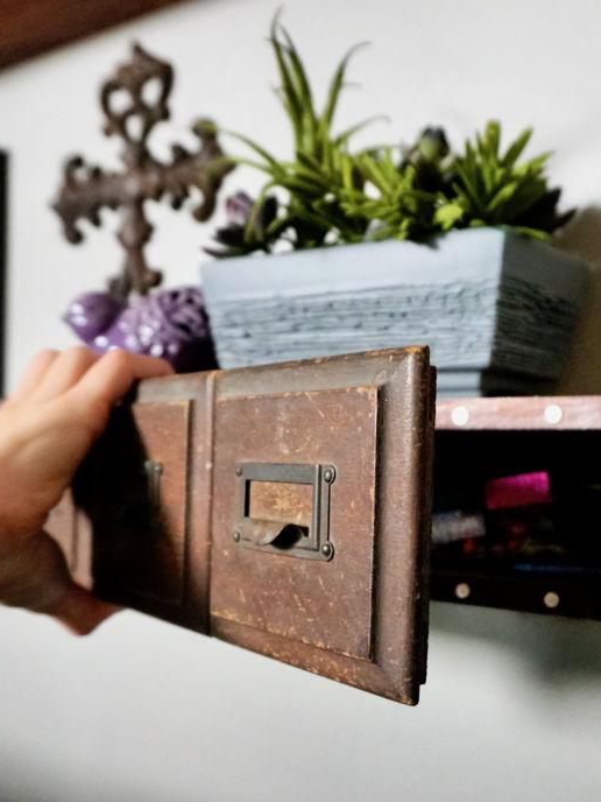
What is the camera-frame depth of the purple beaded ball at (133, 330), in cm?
81.9
